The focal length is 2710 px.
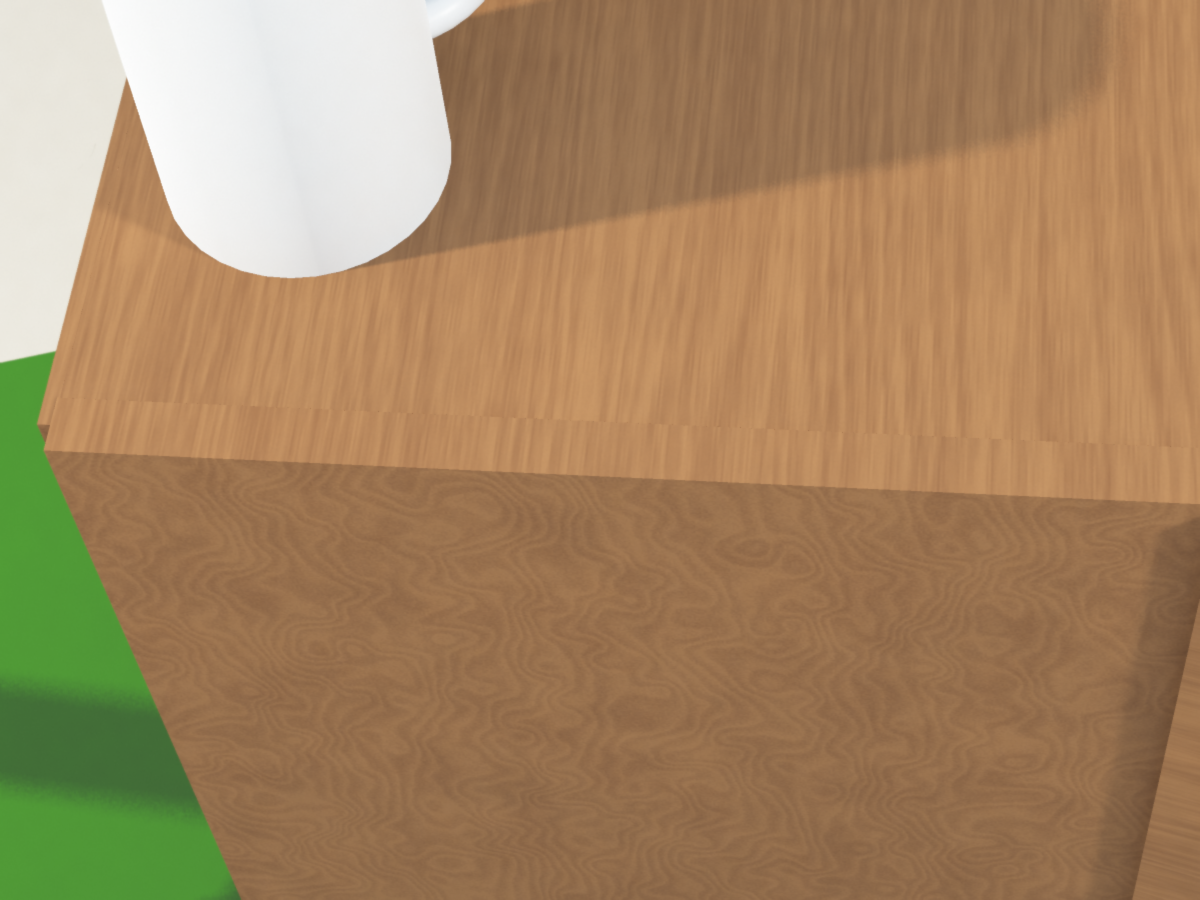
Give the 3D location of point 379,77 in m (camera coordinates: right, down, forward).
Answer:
(-0.052, -0.087, 0.635)

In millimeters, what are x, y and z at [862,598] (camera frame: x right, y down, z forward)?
(65, 37, 675)

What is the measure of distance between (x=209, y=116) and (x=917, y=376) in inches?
7.03

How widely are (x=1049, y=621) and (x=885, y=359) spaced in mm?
81

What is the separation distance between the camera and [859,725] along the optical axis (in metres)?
0.73

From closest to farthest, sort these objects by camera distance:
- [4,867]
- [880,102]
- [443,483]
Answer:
[443,483] < [880,102] < [4,867]

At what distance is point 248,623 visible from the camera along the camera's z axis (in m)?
0.72

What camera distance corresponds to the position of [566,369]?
2.158ft

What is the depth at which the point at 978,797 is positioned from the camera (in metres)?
0.76

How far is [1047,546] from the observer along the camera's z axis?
64.6 centimetres

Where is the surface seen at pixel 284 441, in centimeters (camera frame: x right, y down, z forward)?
(-7.6, -0.2, 65.1)

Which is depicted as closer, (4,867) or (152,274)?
(152,274)

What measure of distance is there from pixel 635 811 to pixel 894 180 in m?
0.21

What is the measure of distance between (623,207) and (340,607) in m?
0.13

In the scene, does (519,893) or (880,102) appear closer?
(880,102)

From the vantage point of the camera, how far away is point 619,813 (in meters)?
0.79

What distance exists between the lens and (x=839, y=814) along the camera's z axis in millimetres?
778

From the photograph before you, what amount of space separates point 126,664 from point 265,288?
0.73 meters

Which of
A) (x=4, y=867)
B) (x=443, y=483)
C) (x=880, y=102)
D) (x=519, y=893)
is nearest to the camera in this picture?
(x=443, y=483)

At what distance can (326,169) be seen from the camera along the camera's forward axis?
0.65 meters

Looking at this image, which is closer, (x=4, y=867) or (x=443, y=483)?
(x=443, y=483)

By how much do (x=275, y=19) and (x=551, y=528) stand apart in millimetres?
143

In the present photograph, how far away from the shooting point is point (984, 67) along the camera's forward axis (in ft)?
2.30
